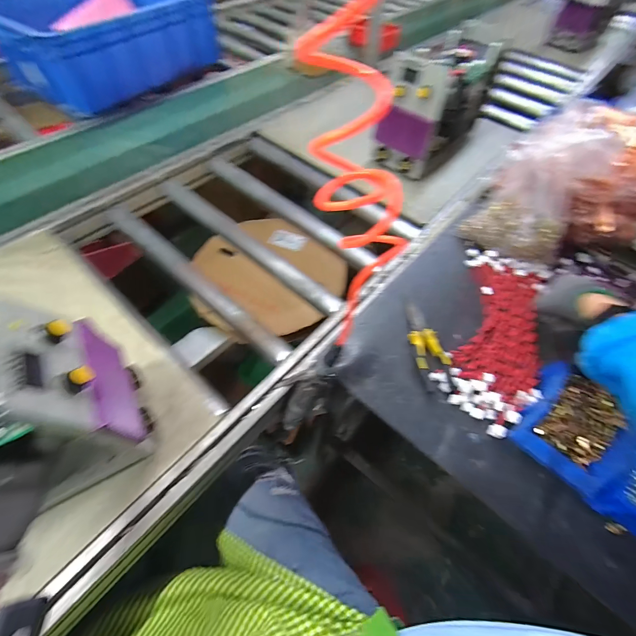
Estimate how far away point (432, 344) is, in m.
0.53
